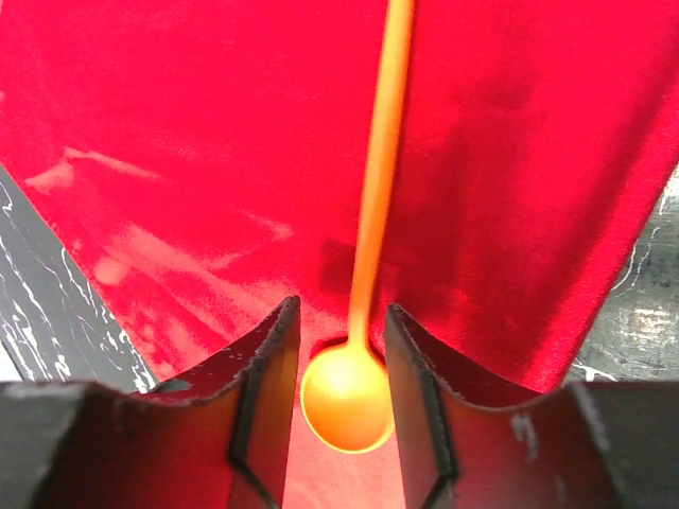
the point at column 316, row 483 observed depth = 22.3 cm.
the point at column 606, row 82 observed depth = 9.0 cm.
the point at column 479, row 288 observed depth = 12.8 cm.
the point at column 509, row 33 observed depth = 9.7 cm.
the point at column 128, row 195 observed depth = 19.8 cm.
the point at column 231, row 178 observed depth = 16.1 cm.
